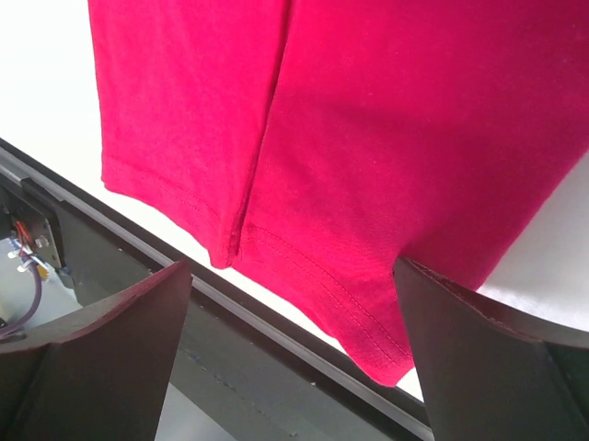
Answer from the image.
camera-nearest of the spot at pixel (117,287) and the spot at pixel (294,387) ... The spot at pixel (294,387).
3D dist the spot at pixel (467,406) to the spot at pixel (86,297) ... 383 millimeters.
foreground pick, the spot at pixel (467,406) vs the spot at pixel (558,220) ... The spot at pixel (467,406).
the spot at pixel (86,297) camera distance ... 370 millimeters.
